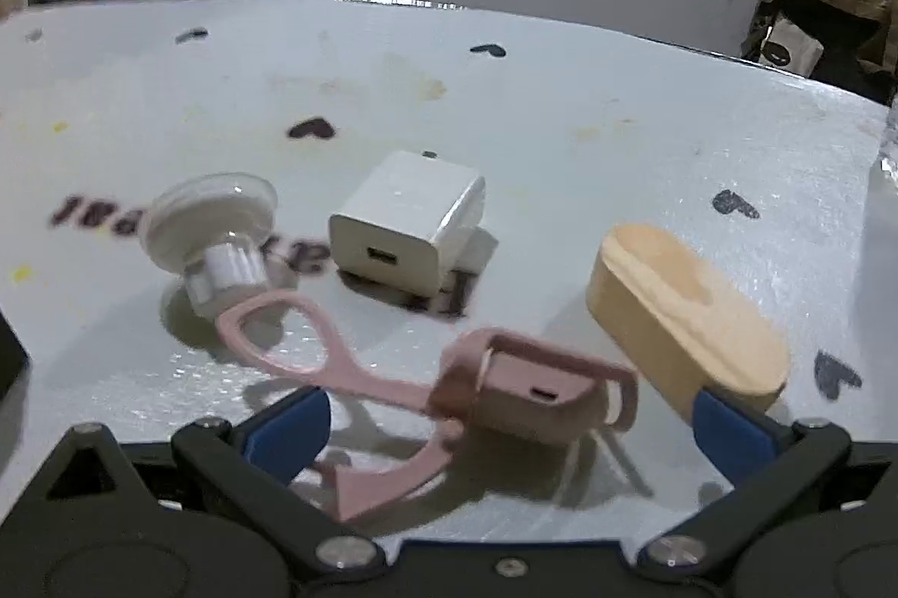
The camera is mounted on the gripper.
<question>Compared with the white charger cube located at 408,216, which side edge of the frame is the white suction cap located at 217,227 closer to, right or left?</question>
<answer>left</answer>
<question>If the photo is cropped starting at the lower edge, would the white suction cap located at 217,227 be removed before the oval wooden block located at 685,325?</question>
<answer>no</answer>
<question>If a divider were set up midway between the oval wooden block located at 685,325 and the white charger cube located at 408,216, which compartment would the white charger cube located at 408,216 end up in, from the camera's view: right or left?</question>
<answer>left</answer>
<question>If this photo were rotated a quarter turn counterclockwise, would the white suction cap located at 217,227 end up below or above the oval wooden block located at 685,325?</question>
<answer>below</answer>
